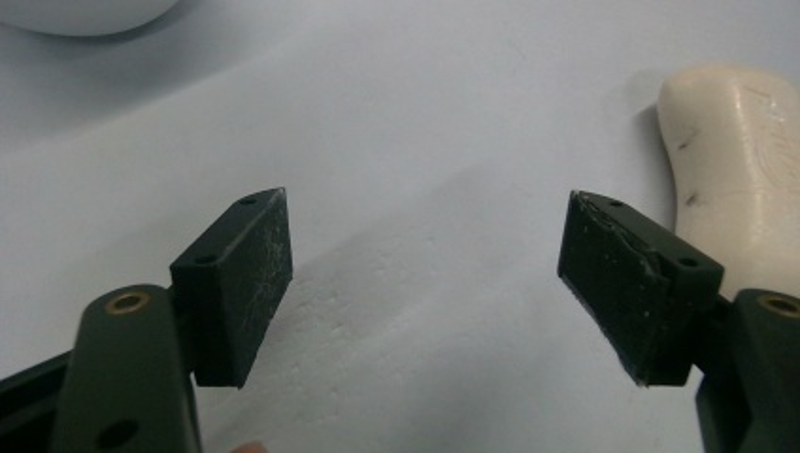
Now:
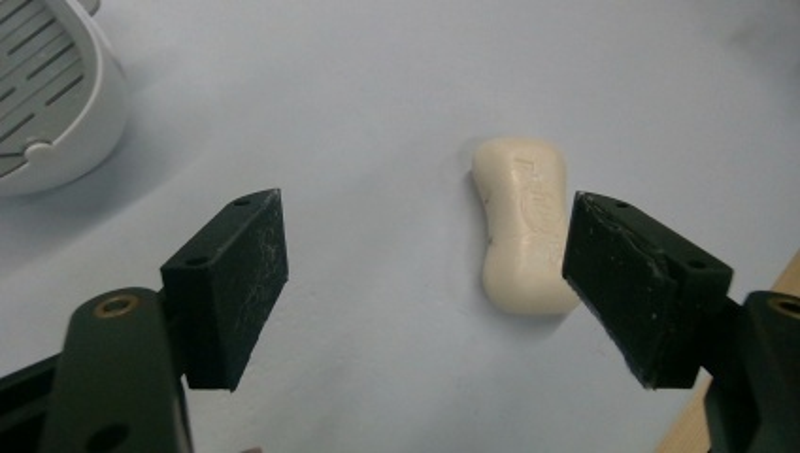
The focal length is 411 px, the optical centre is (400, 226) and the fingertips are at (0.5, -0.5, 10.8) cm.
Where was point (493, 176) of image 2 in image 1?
[703, 110]
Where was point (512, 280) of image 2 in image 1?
[739, 252]
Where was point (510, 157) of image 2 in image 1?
[735, 85]
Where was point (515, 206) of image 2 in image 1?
[745, 152]
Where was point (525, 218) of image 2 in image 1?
[762, 168]
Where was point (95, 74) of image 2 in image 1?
out of view
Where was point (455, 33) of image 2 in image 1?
out of view
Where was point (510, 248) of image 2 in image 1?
[733, 208]
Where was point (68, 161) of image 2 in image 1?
out of view
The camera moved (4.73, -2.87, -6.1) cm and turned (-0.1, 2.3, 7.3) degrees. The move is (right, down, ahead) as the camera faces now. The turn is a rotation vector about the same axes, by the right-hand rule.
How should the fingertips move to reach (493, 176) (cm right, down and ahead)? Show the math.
In image 1: (703, 110)
Lens distortion: small
Without the rotation = (703, 110) rotated by (0.1, -2.3, -7.3) degrees = (662, 77)
Shift in x = 662 - 493 = 169 px
Pixels from centre = 662 - 400 = 262 px
Depth = (focal length * move right - pixels from centre * move ahead) / shift = (411 * 4.73 - 262 * (-6.1)) / 169 = (1944.03 - (-1598.2)) / 169 = 3542.23 / 169 = 21.0 cm
Right of the camera = (x - centre x) * depth / focal length = (493 - 400) * 21.0 / 411 = 4.8 cm
Down from the camera = (y - centre y) * depth / focal length = (176 - 226) * 21.0 / 411 = -2.6 cm
From the fingertips = (right, down, depth) - fingertips = (4.8, -2.6, 21.0) - (0.5, -0.5, 10.8) = (4.3, -2.1, 10.2) cm
Would closing now pinch that exact spot? no
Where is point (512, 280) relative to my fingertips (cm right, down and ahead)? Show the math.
In image 1: (739, 252)
Lens distortion: small
Without the rotation = (739, 252) rotated by (0.1, -2.3, -7.3) degrees = (713, 210)
Shift in x = 713 - 512 = 201 px
Pixels from centre = 713 - 400 = 313 px
Depth = (focal length * move right - pixels from centre * move ahead) / shift = (411 * 4.73 - 313 * (-6.1)) / 201 = (1944.03 - (-1909.3)) / 201 = 3853.33 / 201 = 19.2 cm
Right of the camera = (x - centre x) * depth / focal length = (512 - 400) * 19.2 / 411 = 5.2 cm
Down from the camera = (y - centre y) * depth / focal length = (280 - 226) * 19.2 / 411 = 2.5 cm
From the fingertips = (right, down, depth) - fingertips = (5.2, 2.5, 19.2) - (0.5, -0.5, 10.8) = (4.7, 3.0, 8.4) cm
Would closing now pinch that exact spot? no
